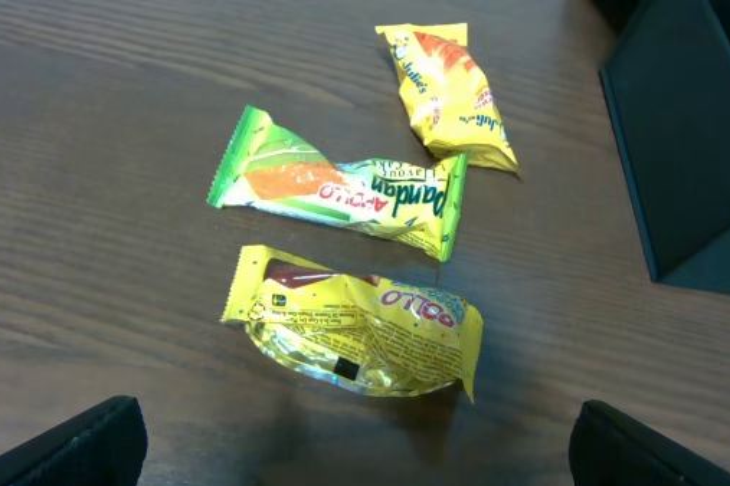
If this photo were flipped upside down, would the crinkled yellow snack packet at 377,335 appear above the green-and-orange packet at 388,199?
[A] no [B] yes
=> B
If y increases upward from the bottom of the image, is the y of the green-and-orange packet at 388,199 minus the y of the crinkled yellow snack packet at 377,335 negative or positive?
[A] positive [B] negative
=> A
